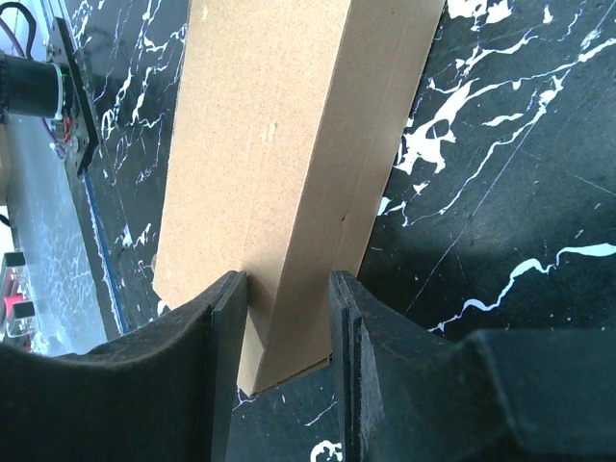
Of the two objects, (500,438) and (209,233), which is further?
(209,233)

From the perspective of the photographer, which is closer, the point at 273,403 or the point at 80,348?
the point at 273,403

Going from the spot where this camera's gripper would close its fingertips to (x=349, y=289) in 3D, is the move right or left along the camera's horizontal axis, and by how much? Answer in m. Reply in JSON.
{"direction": "right", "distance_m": 0.021}

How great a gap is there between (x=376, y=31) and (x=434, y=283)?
9.2cm

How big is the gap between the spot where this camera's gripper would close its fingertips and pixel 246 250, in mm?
19

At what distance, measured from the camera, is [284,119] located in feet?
0.411

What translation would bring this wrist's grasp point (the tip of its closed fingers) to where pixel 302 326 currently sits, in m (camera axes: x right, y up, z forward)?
(0.006, -0.021, 0.005)

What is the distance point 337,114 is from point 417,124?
4.5 centimetres

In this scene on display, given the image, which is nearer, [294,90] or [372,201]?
[294,90]

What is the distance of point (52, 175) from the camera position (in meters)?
0.541

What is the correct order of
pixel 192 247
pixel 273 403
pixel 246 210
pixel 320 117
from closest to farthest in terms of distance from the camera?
1. pixel 320 117
2. pixel 246 210
3. pixel 192 247
4. pixel 273 403

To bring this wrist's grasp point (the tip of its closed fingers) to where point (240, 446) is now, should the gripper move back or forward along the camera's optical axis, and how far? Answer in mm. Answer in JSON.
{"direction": "forward", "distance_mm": 99}

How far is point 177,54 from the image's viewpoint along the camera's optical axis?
27.2cm

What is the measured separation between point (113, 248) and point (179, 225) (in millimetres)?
254

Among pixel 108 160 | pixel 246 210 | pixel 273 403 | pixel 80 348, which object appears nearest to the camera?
pixel 246 210

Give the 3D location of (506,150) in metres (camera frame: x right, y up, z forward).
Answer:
(0.067, 0.028, 0.127)

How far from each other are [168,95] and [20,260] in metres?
0.680

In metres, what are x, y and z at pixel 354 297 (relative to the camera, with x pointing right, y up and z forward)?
(0.013, -0.018, 0.109)

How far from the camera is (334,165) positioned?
128mm

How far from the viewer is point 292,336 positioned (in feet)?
0.501

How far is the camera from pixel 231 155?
5.76 inches

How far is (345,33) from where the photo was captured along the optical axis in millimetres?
107

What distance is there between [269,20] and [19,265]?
84.8 cm

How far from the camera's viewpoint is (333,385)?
0.187 metres

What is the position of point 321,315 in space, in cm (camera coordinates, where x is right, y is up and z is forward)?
(0.6, -3.4, 16.1)

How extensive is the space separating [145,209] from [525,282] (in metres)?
0.294

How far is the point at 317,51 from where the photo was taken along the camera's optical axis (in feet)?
0.371
